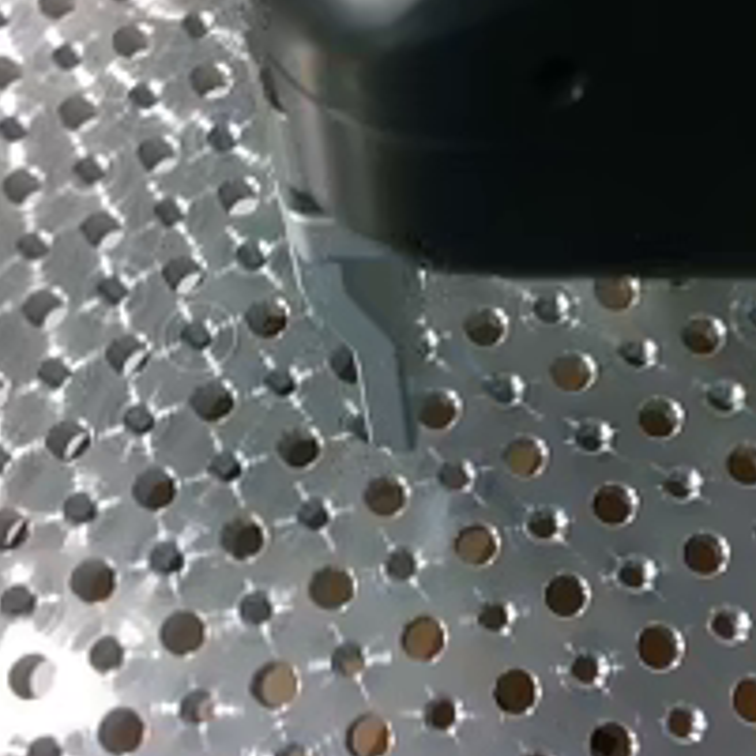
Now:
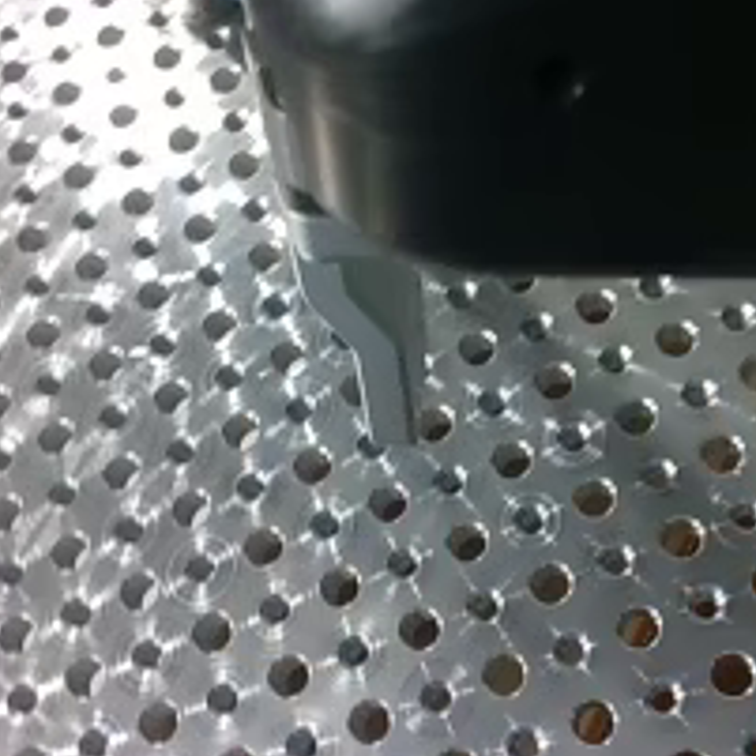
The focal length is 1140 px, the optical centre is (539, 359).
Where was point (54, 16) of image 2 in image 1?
out of view
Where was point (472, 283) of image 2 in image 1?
hidden
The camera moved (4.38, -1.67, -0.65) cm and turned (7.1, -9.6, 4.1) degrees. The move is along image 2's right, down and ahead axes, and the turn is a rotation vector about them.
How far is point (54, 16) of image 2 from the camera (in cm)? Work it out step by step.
Same point in image 1: out of view, so can't triangulate
Depth ≈ 32.1 cm
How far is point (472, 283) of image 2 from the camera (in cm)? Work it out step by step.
Same point in image 1: hidden, so can't triangulate
Depth ≈ 26.5 cm
